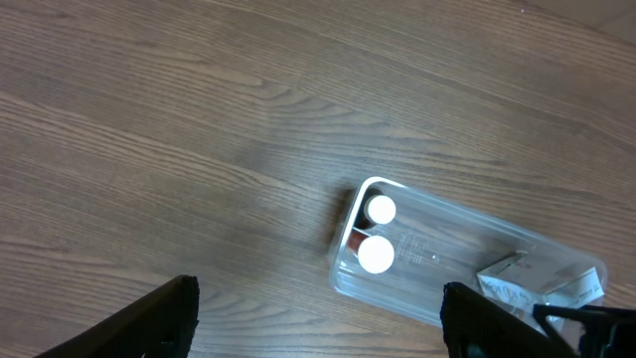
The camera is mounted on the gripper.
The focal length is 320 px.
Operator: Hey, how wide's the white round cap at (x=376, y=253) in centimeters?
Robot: 3.4cm
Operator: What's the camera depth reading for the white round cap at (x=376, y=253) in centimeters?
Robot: It's 30.0cm away.
